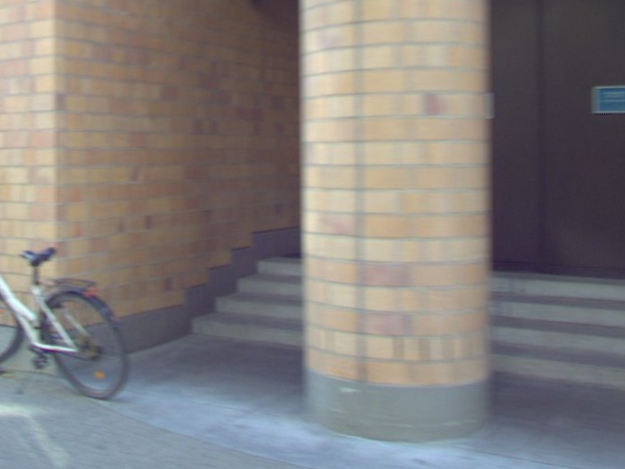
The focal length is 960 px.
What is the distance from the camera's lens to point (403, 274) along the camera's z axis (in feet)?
17.2

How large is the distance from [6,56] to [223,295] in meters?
2.94

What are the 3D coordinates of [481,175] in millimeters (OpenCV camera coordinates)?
(865, -315, 5415)

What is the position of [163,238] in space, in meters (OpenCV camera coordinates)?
(-1.18, 0.03, 7.56)

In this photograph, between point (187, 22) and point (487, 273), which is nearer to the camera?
point (487, 273)

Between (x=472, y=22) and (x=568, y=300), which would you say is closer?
(x=472, y=22)

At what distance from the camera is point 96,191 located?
6775mm

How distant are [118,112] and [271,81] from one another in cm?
235

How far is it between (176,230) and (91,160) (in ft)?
3.93

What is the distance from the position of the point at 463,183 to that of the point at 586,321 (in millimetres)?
2488

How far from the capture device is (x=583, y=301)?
761 centimetres

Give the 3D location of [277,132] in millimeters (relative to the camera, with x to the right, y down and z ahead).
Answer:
(-338, -947, 9281)

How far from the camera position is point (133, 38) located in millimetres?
7119

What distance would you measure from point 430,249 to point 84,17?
2.99 metres

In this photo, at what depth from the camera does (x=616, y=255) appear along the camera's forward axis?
869 centimetres

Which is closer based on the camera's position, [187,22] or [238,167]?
[187,22]

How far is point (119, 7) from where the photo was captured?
6.94 meters

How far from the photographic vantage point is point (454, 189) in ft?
17.3

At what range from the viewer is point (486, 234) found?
18.1ft

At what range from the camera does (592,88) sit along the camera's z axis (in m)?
8.67

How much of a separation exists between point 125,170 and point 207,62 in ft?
4.83

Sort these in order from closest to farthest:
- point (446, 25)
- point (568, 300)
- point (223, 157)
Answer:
point (446, 25)
point (568, 300)
point (223, 157)

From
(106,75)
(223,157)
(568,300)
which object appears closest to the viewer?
(106,75)
